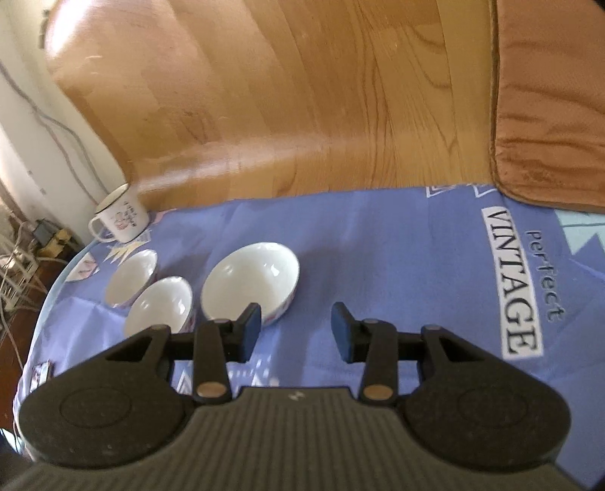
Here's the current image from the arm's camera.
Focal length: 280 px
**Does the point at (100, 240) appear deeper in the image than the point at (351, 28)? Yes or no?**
Yes.

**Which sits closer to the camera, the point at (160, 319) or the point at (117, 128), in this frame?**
point at (160, 319)

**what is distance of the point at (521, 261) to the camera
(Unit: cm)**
18

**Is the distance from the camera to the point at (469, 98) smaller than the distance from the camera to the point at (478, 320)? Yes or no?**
No.

